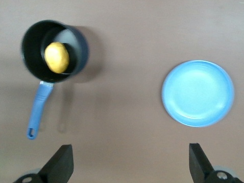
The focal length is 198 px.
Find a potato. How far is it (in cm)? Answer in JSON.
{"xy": [56, 58], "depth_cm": 56.5}
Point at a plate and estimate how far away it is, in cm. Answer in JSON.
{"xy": [197, 93], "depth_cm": 58.2}
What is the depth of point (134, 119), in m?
0.623
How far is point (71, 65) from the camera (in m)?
0.617
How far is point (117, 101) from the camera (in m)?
0.619
